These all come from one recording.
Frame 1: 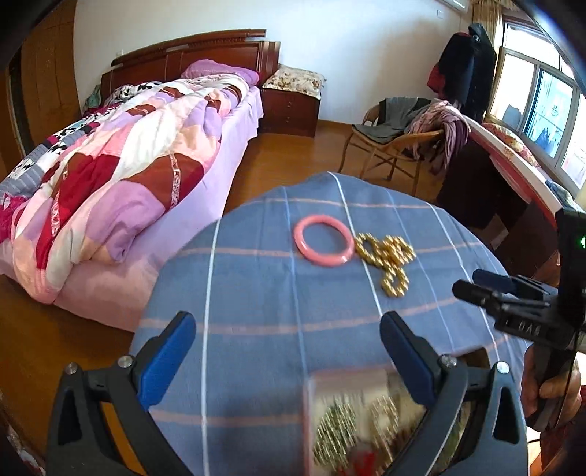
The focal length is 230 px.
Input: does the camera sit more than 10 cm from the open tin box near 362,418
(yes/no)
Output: Yes.
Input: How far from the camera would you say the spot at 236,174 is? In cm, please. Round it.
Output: The depth is 142 cm.
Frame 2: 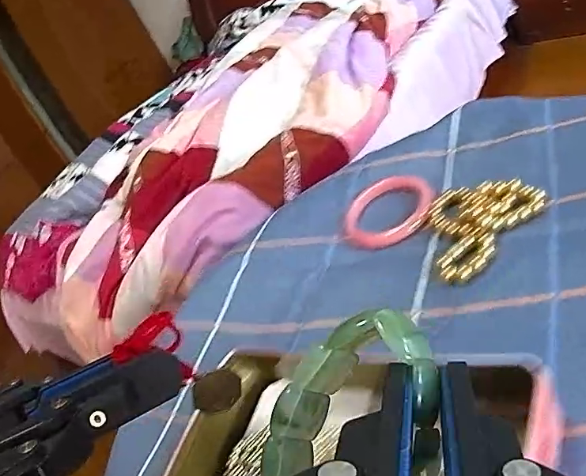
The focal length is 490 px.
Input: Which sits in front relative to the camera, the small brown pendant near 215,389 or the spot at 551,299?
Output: The small brown pendant near 215,389.
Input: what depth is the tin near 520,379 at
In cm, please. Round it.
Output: The depth is 19 cm.
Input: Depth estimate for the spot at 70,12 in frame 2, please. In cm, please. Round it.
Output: Somewhere near 301 cm.
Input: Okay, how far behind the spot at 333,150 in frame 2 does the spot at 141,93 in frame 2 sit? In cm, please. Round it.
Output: The spot at 141,93 in frame 2 is farther by 265 cm.
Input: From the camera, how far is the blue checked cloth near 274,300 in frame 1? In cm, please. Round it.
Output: 23 cm from the camera.
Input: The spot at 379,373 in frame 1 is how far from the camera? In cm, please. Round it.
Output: It's 18 cm away.
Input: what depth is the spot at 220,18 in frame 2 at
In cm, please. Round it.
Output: Somewhere near 285 cm.
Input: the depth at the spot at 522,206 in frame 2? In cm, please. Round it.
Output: The spot at 522,206 in frame 2 sits about 31 cm away.
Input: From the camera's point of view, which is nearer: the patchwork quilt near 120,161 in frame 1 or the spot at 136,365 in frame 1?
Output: The spot at 136,365 in frame 1 is in front.
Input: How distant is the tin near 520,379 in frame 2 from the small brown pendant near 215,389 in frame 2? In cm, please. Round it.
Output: Looks like 13 cm.
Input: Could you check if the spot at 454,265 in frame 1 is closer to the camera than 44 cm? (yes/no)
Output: Yes.
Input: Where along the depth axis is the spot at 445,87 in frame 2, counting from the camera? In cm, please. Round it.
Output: It's roughly 126 cm from the lens.
